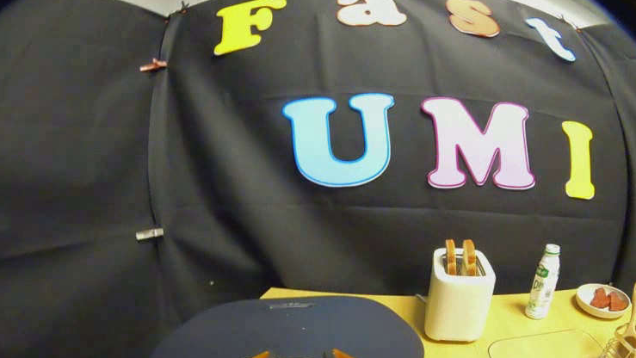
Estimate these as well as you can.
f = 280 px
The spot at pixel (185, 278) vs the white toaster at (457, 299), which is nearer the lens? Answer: the white toaster at (457, 299)
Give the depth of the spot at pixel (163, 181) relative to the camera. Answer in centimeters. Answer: 87.6 centimeters
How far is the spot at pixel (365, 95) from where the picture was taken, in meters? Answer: 0.797 meters
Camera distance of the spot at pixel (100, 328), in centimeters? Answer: 50.6 centimeters
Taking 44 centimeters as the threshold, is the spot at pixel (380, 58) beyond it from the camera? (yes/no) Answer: yes
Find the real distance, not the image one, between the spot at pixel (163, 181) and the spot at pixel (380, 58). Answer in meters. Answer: 0.865 meters
